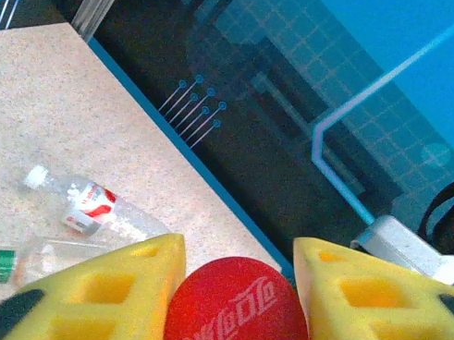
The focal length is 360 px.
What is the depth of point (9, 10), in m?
0.63
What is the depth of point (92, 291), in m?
0.07
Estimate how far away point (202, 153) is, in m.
0.80
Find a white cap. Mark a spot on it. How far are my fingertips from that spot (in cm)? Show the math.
Where the fingertips would meet: at (237, 254), depth ≈ 9.3 cm
White cap: at (36, 177), depth ≈ 48.9 cm
Ahead = object depth − fingertip depth = 48.9 − 9.3 = 39.6 cm
Right of the fingertips ≈ -27.0 cm
Down from the fingertips ≈ 4.2 cm
Total distance = √(ahead² + right² + down²) = √(39.6² + (-27.0)² + 4.2²) = 48.1 cm
